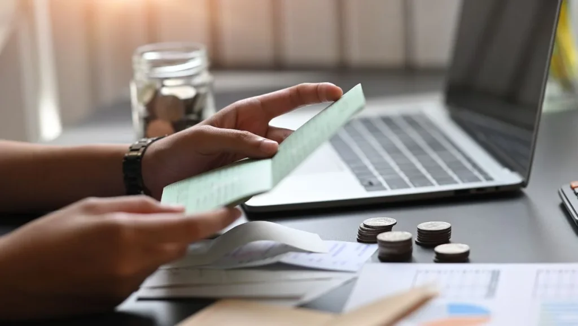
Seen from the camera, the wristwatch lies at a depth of 108 centimetres.
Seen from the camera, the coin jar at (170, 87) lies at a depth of 129 centimetres.
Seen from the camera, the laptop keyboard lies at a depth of 121 centimetres.
